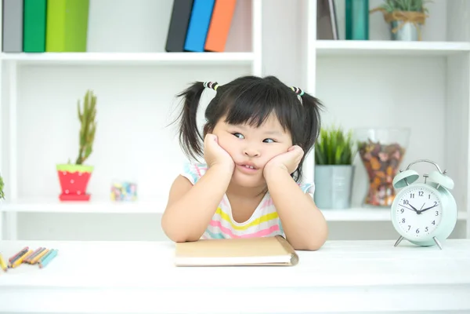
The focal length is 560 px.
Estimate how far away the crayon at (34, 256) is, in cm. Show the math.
Edge pixels: (27, 263), (44, 247)
Physical size: about 3.5 cm
Size in the image = sqrt((44 - 27)^2 + (263 - 247)^2) = 23 px
Depth = focal length * physical size / size in the image = 560 * 3.5 / 23 = 85.2 cm
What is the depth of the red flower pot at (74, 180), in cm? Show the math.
Edge pixels: (74, 164), (74, 201)
Physical size: about 13.5 cm
Size in the image = 201 - 164 = 37 px
Depth = focal length * physical size / size in the image = 560 * 13.5 / 37 = 204.3 cm
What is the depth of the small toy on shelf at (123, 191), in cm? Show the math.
Edge pixels: (110, 191), (137, 191)
Physical size: about 9.9 cm
Size in the image = 137 - 110 = 27 px
Depth = focal length * physical size / size in the image = 560 * 9.9 / 27 = 205.3 cm
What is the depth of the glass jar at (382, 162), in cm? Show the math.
Edge pixels: (382, 127), (382, 206)
Physical size: about 28.1 cm
Size in the image = 206 - 127 = 79 px
Depth = focal length * physical size / size in the image = 560 * 28.1 / 79 = 199.2 cm
